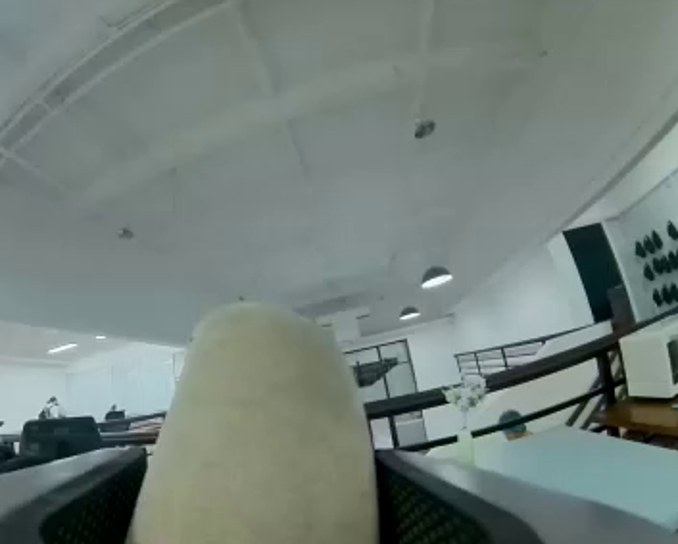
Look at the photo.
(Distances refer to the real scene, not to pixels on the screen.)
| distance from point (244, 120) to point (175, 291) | 3.17 metres. |
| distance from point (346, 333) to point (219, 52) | 5.90 metres. |
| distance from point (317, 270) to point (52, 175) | 4.43 metres. |
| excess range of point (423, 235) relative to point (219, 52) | 3.39 metres. |
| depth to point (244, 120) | 2.57 metres. |
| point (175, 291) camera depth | 4.39 metres. |
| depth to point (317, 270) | 5.59 metres. |
